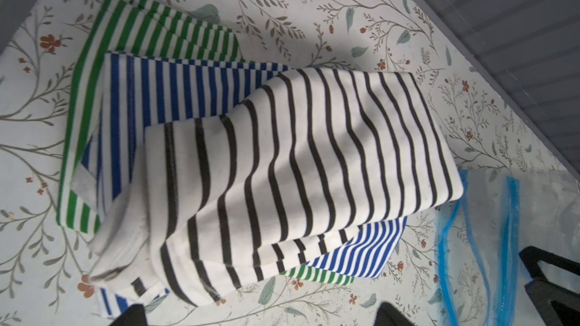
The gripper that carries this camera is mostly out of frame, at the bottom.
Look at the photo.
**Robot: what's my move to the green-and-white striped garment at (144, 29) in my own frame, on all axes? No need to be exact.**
Left by 9 centimetres, up by 9 centimetres, forward by 16 centimetres.

